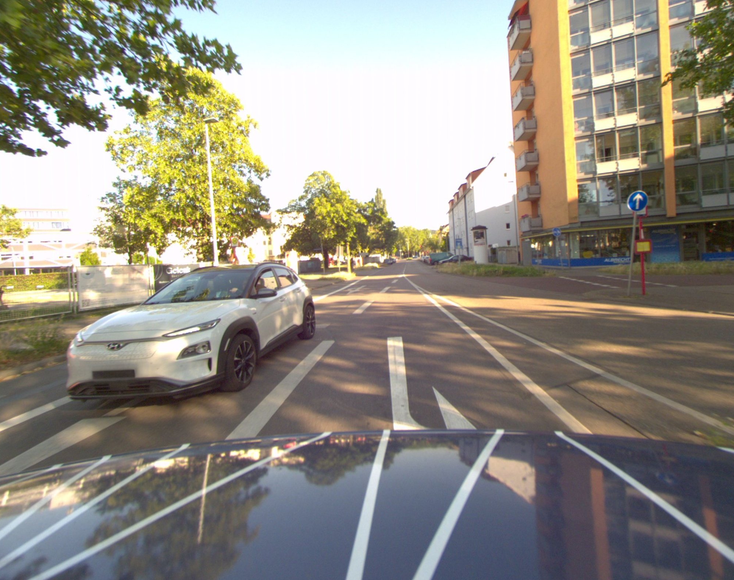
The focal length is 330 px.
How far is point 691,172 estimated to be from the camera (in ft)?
62.1

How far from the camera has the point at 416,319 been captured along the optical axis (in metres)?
8.64

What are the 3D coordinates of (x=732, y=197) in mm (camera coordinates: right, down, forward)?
(20517, -5139, 17240)

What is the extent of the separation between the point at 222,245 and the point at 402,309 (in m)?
15.7

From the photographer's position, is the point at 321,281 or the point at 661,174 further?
the point at 321,281

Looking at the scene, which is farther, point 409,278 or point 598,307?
point 409,278

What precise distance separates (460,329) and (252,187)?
700 inches

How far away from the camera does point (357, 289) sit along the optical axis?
19080 millimetres

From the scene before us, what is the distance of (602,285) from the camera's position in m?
13.9

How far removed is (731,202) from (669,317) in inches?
691

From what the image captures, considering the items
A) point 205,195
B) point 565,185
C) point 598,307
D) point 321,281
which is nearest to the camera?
point 598,307

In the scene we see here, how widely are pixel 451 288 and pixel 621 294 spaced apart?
6.91 meters

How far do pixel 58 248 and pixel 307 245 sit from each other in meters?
70.9

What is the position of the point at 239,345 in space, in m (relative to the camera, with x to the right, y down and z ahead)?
(-1.61, 0.69, 4.44)

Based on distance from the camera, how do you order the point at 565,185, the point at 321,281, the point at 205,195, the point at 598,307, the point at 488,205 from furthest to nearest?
the point at 488,205 → the point at 321,281 → the point at 565,185 → the point at 205,195 → the point at 598,307

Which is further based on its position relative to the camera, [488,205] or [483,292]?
[488,205]

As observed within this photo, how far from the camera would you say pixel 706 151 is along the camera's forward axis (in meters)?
17.4

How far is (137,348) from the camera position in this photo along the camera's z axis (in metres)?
3.60

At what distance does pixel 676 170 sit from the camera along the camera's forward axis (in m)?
19.2

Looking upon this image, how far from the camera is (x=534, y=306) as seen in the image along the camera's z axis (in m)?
9.81

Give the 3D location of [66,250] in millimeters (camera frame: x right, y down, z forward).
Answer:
(-68651, -9316, 80495)

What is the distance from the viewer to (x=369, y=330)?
782cm

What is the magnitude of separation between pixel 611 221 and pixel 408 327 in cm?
2007
